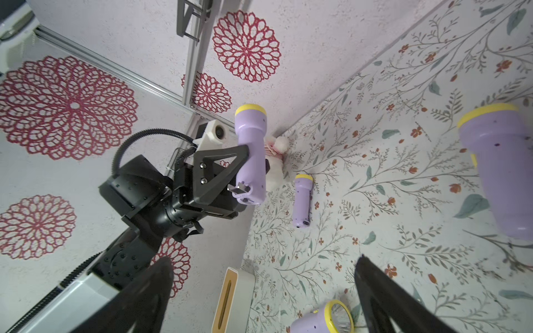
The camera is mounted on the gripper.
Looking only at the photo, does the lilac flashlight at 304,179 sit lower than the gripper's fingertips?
no
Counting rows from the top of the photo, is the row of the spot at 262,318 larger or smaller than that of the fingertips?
larger
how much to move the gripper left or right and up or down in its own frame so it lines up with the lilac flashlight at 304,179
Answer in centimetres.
9.8 right, 15.7 down
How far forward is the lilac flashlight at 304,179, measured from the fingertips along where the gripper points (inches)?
13.5
